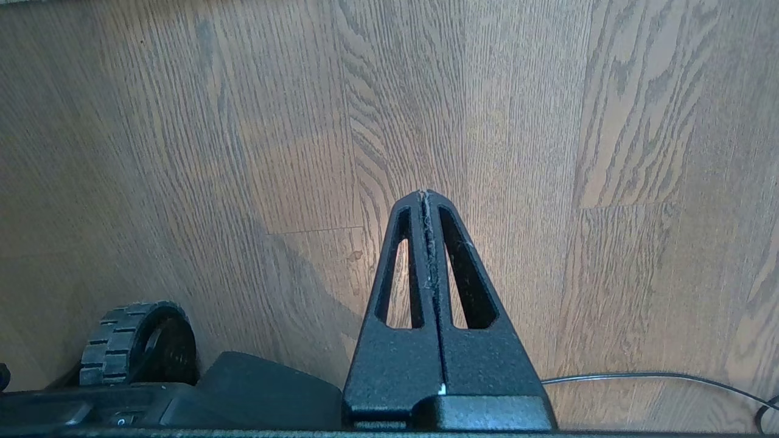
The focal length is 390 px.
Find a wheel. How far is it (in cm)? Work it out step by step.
Position in the image: (139, 350)
Opposite edges: (88, 343), (194, 342)
Size in pixels = sqrt((194 - 88)**2 + (343 - 342)**2) = 106 px
Actual size ~ 12.1 cm
Distance = focal length * actual size / size in pixels = 390 * 12.1 / 106 = 44.5 cm
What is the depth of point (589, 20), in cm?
38.0
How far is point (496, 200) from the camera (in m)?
0.456
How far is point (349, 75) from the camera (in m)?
0.406
